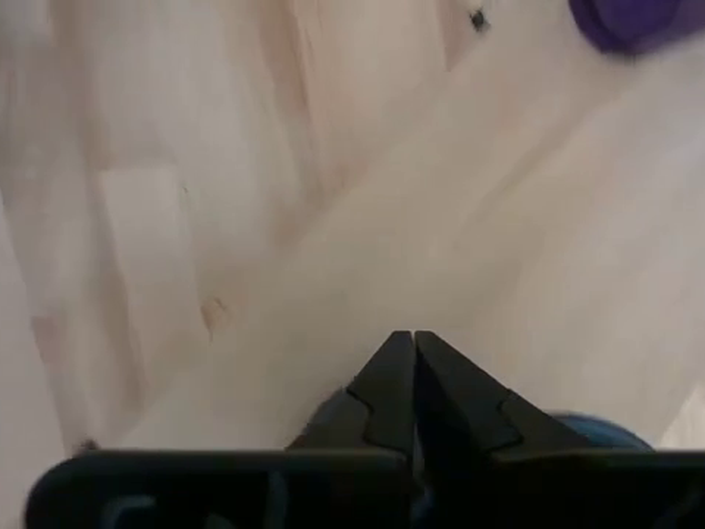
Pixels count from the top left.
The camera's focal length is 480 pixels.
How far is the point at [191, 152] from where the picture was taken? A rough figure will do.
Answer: 30 centimetres
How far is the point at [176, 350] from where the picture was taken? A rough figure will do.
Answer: 30 centimetres
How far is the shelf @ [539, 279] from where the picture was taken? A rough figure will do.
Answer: 20 centimetres
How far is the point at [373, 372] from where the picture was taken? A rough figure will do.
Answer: 8 centimetres
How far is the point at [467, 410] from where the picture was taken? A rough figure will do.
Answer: 7 centimetres
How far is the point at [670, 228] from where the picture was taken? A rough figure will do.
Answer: 22 centimetres
